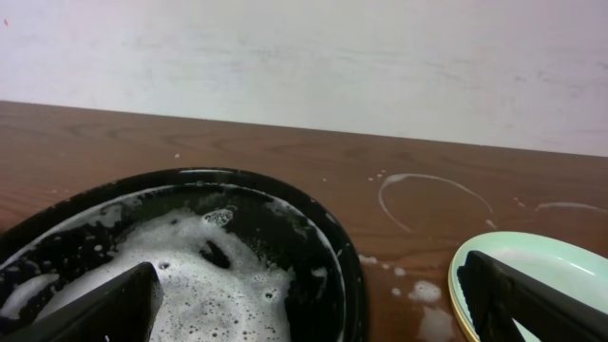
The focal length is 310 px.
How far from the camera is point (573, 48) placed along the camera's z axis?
506 mm

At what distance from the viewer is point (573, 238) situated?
0.375 metres

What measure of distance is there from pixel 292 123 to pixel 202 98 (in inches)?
7.32

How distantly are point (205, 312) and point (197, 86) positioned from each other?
1.515ft

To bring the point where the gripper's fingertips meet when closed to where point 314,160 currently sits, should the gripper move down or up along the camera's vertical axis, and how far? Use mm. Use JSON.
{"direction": "up", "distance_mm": 51}

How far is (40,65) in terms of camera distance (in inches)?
24.82

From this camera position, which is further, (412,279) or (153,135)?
(153,135)

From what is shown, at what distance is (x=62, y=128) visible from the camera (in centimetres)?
57.0

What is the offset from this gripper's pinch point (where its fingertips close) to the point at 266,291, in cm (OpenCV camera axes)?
(-3.2, 7.7, 18.8)

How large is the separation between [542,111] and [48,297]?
75.9 centimetres

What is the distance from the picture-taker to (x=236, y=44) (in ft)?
1.828

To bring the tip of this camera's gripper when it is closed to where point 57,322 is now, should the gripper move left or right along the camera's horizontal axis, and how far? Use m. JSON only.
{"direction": "left", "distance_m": 0.050}

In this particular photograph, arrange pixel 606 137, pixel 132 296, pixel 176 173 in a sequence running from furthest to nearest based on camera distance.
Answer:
pixel 606 137 > pixel 176 173 > pixel 132 296

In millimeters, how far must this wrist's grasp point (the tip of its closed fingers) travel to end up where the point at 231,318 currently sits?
197

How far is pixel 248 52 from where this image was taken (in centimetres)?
56.2

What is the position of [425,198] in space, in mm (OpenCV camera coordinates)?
(176, 40, 436)

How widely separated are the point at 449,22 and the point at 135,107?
0.624 meters

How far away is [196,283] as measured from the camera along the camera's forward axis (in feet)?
0.947

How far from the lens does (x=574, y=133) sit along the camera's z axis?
1.871 ft

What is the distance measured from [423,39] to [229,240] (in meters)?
0.460

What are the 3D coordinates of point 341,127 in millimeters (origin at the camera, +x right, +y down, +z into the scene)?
(81, -84, 621)

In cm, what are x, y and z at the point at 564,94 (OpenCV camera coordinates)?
(46.7, -13.3, 54.1)

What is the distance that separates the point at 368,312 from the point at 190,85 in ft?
1.730

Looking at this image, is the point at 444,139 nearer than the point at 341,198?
No

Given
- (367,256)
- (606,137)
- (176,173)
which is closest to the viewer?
(367,256)

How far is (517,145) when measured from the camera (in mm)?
600

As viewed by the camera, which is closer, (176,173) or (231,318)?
(231,318)
